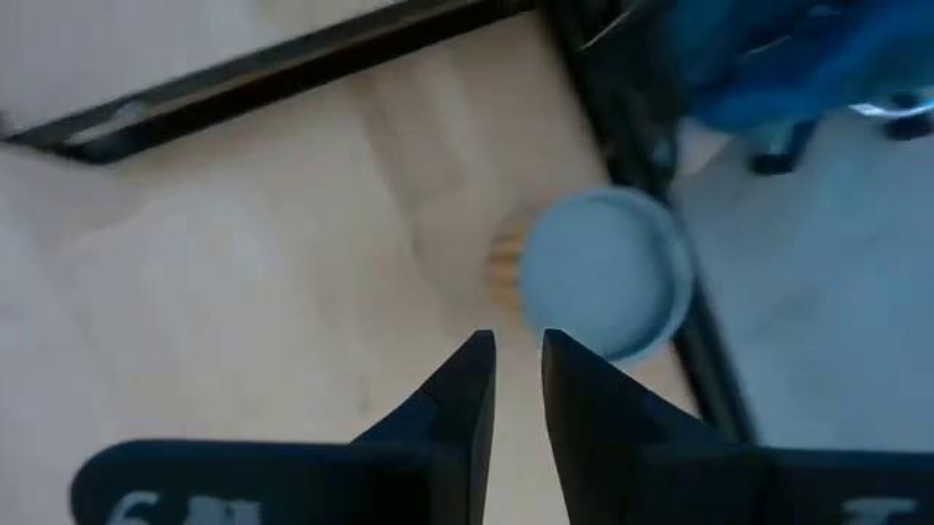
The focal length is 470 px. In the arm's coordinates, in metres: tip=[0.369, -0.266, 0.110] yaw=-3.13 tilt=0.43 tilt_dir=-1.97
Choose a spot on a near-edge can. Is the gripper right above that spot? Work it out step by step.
Near-edge can: pixel (601, 277)
Going straight down, the gripper lands at: (449, 319)
Gap right in the picture ≈ 0.047 m
Gap up in the picture ≈ 0.018 m
Picture right, in the arm's axes = (cos(yaw), sin(yaw)) = (cos(-3.13), sin(-3.13)) = (-1.000, -0.012)
Picture up, in the arm's axes = (-sin(yaw), cos(yaw)) = (0.012, -1.000)
Move = gap right × picture right + gap up × picture up = 0.047 × (-1.000, -0.012) + 0.018 × (0.012, -1.000) = (-0.047, -0.019) m
Goal = tip + move = (0.369, -0.266) + (-0.047, -0.019) = (0.322, -0.285) m
Length of the move = √((-0.047)² + (-0.019)²) = 0.051 m
Lined up (within 0.02 m)? 0.051 ≥ 0.02, so no
